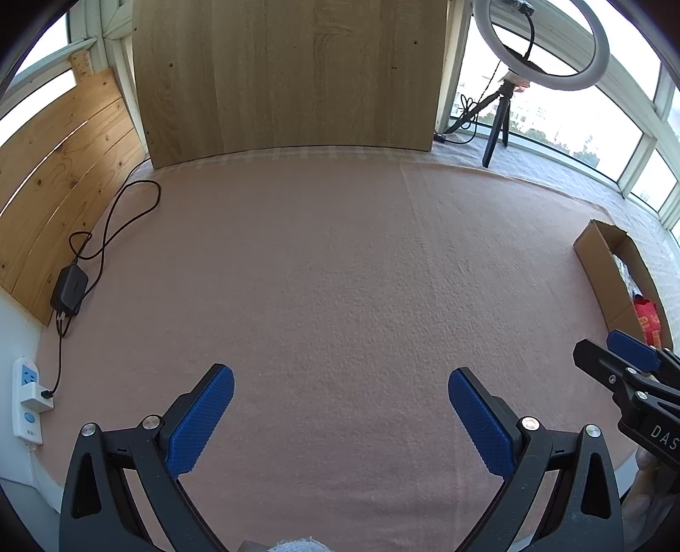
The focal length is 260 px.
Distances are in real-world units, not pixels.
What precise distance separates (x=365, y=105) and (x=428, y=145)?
13.6cm

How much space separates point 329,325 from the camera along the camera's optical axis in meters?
0.24

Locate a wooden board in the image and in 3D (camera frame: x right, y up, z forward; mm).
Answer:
(289, 72), at (-83, 347, 306)

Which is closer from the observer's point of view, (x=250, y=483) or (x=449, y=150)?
(x=250, y=483)

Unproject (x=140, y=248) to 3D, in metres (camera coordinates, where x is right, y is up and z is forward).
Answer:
(-0.280, 0.058, 0.283)

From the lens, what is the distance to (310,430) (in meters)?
0.19

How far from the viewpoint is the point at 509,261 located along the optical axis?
0.928 ft

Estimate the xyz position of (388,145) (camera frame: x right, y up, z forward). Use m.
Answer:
(0.084, 0.257, 0.413)

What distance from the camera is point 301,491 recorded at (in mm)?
158

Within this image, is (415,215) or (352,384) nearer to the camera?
(352,384)

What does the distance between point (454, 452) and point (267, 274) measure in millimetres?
245

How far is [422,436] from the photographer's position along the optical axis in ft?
0.60

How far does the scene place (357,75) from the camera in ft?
1.04

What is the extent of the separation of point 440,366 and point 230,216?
0.30 m

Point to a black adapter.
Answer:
(69, 289)

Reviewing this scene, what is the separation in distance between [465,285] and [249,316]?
0.23 meters

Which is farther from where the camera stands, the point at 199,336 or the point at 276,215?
the point at 276,215

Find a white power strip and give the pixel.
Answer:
(28, 395)

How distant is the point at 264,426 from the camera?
186mm

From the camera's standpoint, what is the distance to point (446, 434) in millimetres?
183

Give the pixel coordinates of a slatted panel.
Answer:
(60, 178)
